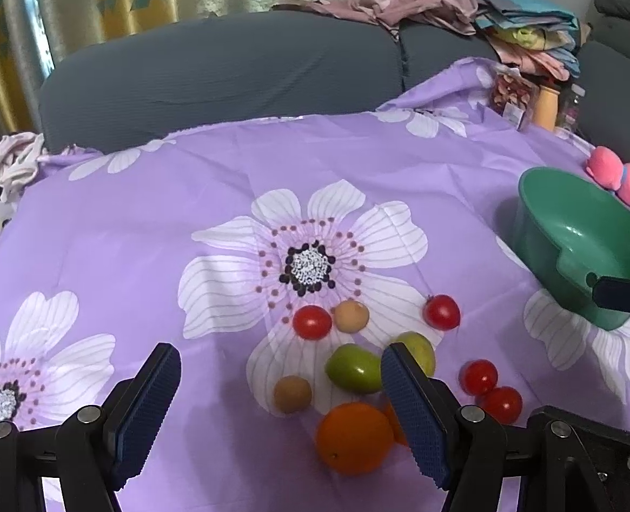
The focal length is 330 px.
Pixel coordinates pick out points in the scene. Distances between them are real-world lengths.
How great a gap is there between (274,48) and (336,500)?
0.659 metres

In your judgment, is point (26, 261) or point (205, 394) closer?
point (205, 394)

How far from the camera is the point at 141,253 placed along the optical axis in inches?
11.93

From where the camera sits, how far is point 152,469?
0.156 meters

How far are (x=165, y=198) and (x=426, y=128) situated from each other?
0.435m

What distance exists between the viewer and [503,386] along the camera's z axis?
19.4cm

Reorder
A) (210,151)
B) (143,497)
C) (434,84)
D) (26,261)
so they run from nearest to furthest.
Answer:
(143,497)
(26,261)
(210,151)
(434,84)

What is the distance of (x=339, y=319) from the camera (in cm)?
24.9

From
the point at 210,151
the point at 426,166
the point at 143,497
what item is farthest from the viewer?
the point at 210,151

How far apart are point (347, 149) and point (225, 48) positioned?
314 mm

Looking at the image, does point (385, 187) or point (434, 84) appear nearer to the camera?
point (385, 187)

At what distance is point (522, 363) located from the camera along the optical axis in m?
0.220

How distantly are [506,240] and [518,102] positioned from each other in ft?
1.497

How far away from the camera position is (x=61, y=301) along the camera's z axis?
0.257 meters

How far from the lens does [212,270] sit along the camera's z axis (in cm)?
26.8

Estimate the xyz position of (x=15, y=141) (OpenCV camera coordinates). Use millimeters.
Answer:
(-605, -242, 446)

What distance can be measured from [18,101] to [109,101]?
0.557 m

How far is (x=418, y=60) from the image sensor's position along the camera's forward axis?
23.70 inches

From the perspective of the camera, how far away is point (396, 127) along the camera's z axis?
536 mm

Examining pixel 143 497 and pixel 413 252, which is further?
pixel 413 252

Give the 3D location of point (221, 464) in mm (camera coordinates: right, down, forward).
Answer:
(-52, 122, 161)

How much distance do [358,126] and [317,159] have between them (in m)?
0.154

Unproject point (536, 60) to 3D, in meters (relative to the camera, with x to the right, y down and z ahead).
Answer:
(0.569, -0.484, 0.591)
